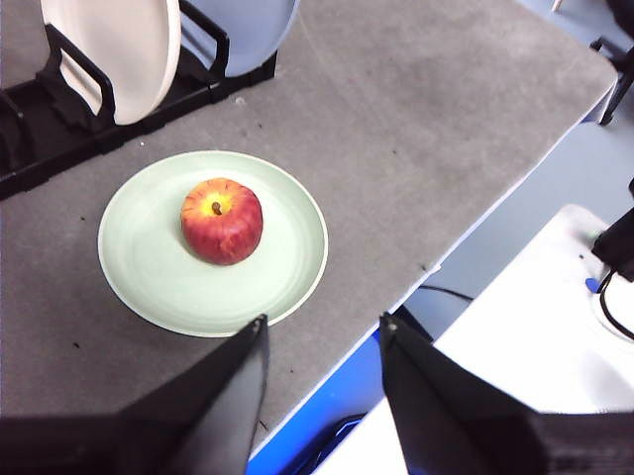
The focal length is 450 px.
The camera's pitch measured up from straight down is 34°.
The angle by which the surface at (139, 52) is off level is 69°.
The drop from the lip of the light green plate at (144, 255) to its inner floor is 2 centimeters.
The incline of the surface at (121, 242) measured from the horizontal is 45°.
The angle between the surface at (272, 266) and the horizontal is 2°.
